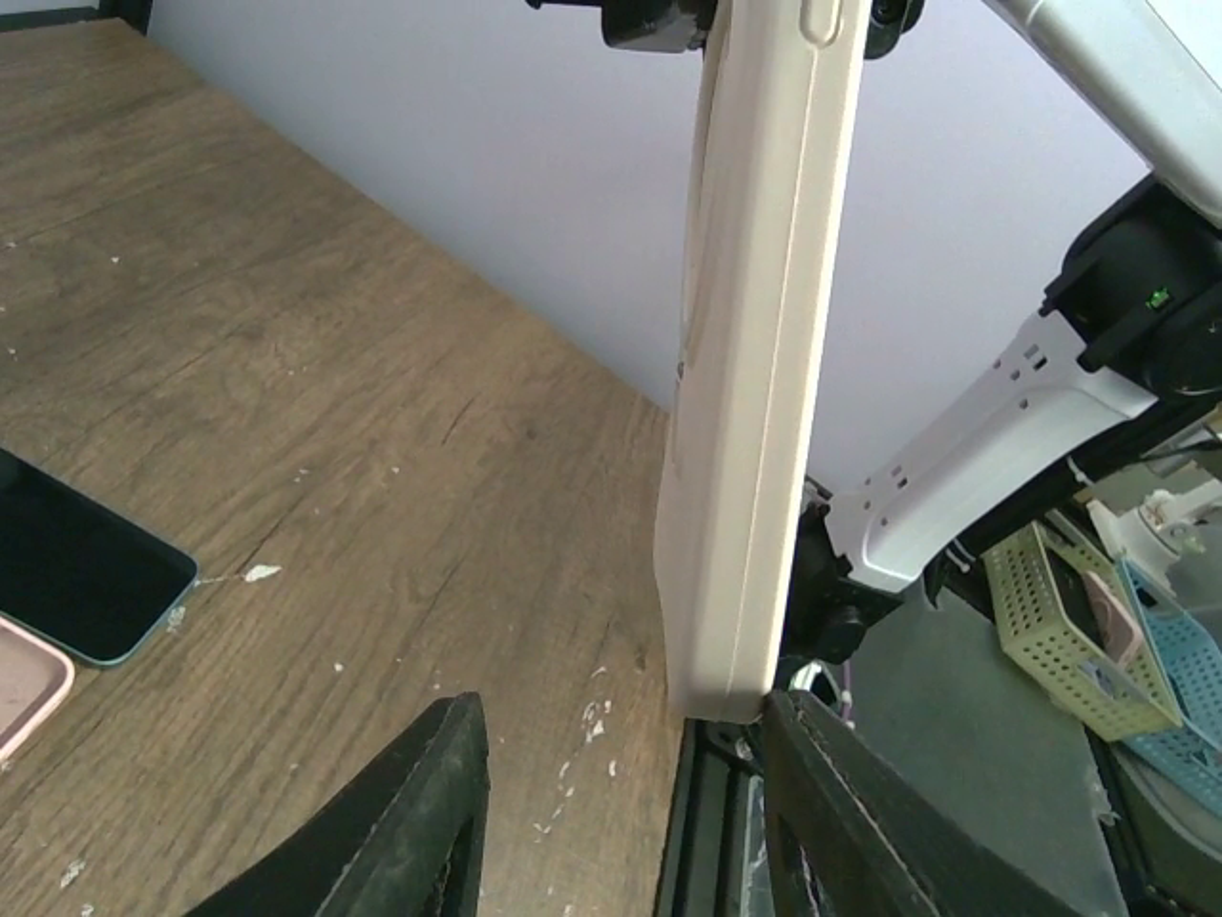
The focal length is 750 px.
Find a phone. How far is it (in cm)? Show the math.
Location: (90, 581)
Opposite edges: (31, 631), (102, 507)
Size in the image = sqrt((102 - 31)^2 + (631 - 507)^2) = 143 px
Physical size: about 7.1 cm
Depth = focal length * physical size / size in the image = 750 * 7.1 / 143 = 37.2 cm
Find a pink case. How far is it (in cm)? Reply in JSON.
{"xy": [35, 673], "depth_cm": 32.5}
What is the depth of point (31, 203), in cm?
48.8
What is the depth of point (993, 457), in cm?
42.0
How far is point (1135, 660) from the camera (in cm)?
92.1
